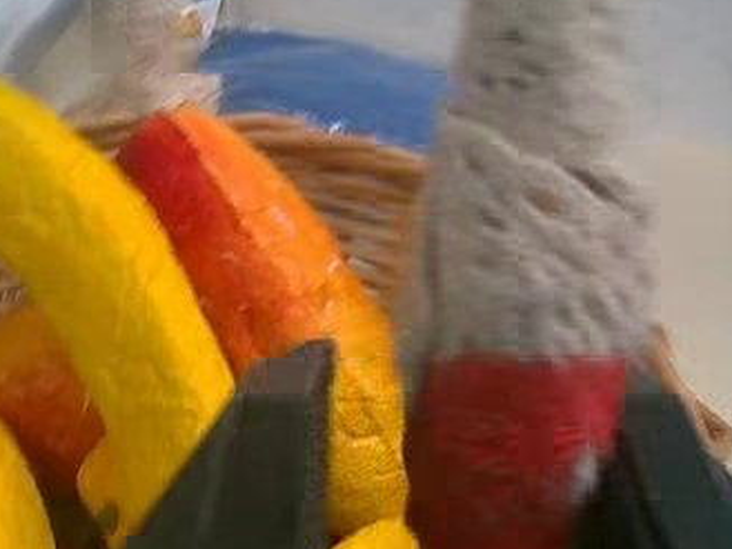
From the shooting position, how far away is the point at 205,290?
0.21 m

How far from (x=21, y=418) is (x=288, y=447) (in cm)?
16.5

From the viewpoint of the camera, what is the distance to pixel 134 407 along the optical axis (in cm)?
17.6

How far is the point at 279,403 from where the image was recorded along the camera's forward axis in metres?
0.07

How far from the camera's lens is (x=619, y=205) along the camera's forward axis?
68 millimetres

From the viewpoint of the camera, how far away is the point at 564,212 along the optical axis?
0.221 ft

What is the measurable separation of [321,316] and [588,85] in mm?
149

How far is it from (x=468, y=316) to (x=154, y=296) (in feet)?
0.41

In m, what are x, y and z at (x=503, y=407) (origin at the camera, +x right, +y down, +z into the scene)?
(0.010, 0.010, 0.067)

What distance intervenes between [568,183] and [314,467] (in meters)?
0.03

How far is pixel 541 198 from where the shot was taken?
0.07 m

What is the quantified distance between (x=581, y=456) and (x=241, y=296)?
0.480 ft

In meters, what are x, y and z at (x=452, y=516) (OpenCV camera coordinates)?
(0.007, 0.020, 0.070)

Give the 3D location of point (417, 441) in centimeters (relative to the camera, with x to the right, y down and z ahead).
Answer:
(0.4, 1.4, 7.2)

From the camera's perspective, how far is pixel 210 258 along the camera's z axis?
0.683ft

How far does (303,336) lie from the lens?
0.675 ft

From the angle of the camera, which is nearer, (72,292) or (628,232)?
(628,232)

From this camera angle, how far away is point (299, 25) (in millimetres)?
651

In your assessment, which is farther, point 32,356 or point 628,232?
point 32,356

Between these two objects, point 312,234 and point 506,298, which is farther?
point 312,234
